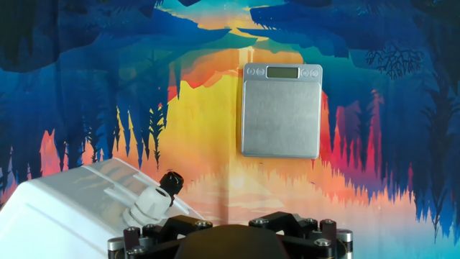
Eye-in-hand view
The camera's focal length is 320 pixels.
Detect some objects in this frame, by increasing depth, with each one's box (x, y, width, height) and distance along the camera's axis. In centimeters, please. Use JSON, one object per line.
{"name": "white plastic container", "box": [0, 158, 203, 101], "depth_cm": 25.1}
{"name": "silver digital scale", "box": [241, 63, 82, 96], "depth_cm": 44.5}

